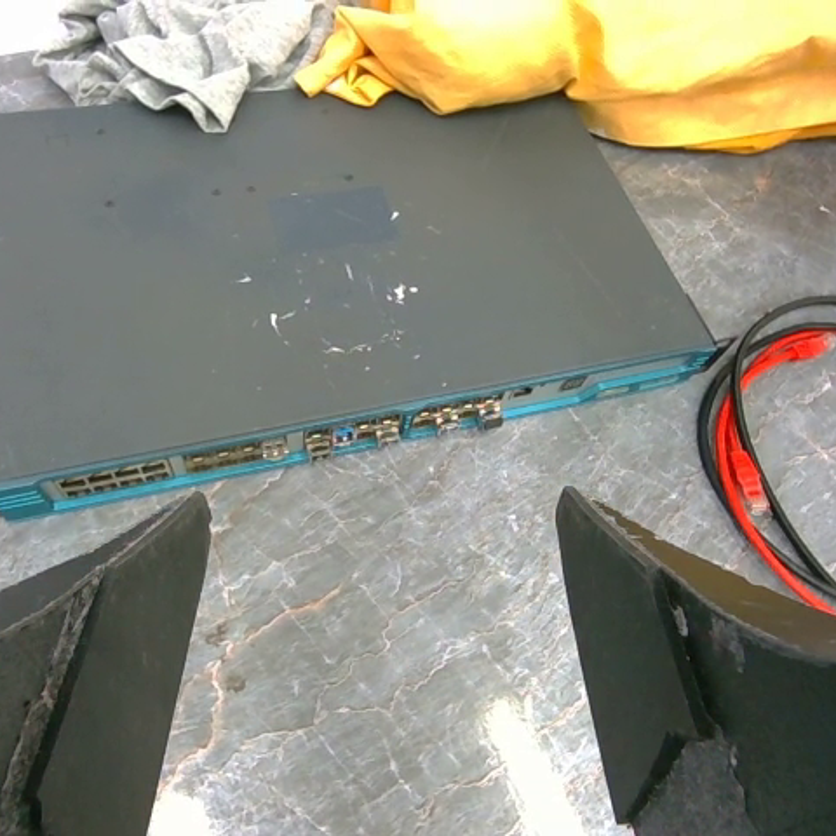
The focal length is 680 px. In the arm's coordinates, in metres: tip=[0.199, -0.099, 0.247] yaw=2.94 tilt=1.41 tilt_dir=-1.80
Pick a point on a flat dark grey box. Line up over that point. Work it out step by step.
Flat dark grey box: at (312, 262)
Where the gripper would land: (339, 687)
Error right in the picture ≈ -0.026 m
Error up in the picture ≈ 0.249 m
Picture right, in the arm's axes = (cos(yaw), sin(yaw)) = (cos(2.94), sin(2.94)) = (-0.980, 0.200)
Picture up, in the arm's axes = (-sin(yaw), cos(yaw)) = (-0.200, -0.980)
Move = error right × picture right + error up × picture up = -0.026 × (-0.980, 0.200) + 0.249 × (-0.200, -0.980) = (-0.024, -0.249) m
Target = tip + move = (0.199, -0.099) + (-0.024, -0.249) = (0.175, -0.348) m
Length of the move = √((-0.024)² + (-0.249)²) = 0.250 m
Already lined up (within 0.02 m)? 0.250 ≥ 0.02, so no
